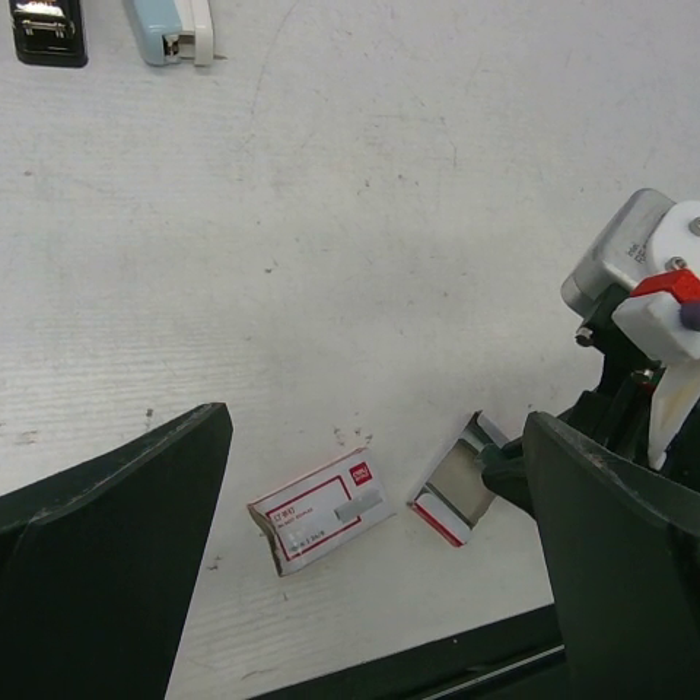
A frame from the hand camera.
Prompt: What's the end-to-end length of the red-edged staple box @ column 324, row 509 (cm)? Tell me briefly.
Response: close to 6.3cm

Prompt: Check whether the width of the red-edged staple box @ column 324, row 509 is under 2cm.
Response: no

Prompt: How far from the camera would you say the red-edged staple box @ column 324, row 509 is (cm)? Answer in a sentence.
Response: It's about 29.1cm away.

